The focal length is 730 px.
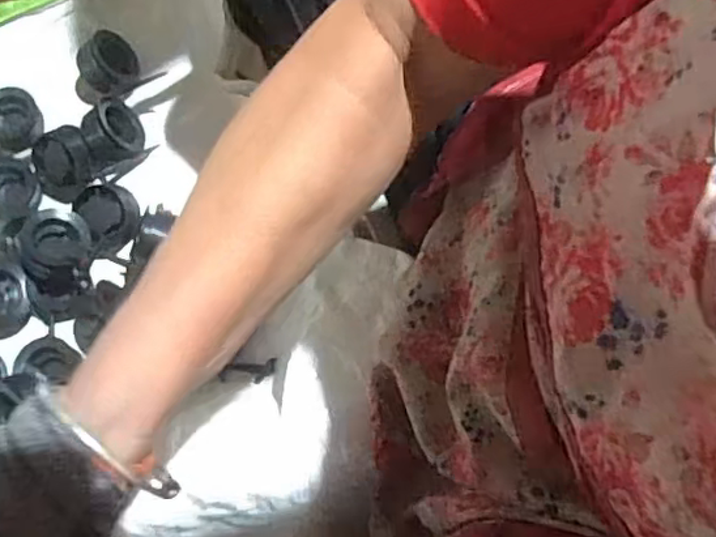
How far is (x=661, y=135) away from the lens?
8.86 inches

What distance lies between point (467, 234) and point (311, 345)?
12.4cm

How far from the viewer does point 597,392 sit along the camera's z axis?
10.66 inches

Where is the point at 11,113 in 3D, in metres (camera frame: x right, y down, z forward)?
(-0.354, -0.160, 0.702)

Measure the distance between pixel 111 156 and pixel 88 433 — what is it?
1.589ft

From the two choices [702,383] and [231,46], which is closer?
[702,383]

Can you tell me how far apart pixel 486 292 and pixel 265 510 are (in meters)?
0.205

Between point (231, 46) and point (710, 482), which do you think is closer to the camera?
point (710, 482)

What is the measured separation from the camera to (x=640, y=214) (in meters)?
0.241

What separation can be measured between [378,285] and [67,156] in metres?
0.345

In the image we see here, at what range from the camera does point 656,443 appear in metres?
0.245

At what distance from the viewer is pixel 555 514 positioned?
387mm

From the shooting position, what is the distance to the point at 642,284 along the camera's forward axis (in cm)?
25.4

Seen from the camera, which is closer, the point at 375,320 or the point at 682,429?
the point at 682,429

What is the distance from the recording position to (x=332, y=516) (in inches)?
19.37

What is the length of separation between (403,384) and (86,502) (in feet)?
0.778

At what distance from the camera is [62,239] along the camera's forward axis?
631 millimetres

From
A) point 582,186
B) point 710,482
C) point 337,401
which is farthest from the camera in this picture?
point 337,401

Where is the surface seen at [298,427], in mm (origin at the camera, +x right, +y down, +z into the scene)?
(-40, 106, 485)

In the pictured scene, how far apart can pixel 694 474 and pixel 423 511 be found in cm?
24.5

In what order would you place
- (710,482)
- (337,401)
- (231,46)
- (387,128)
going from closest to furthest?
(710,482), (387,128), (337,401), (231,46)

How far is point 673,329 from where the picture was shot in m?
0.248

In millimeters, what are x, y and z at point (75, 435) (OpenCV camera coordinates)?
(-100, 60, 249)
